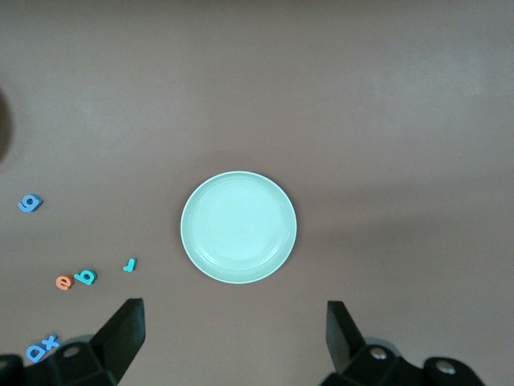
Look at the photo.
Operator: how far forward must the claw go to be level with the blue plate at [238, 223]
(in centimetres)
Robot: Roughly 38.5 cm.
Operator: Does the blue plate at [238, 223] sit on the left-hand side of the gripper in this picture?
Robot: Yes
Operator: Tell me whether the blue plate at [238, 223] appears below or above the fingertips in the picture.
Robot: Above.
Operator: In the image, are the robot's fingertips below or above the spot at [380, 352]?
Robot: Above.
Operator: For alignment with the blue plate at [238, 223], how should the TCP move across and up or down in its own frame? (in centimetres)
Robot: Left by 2.2 cm and down by 3.6 cm.
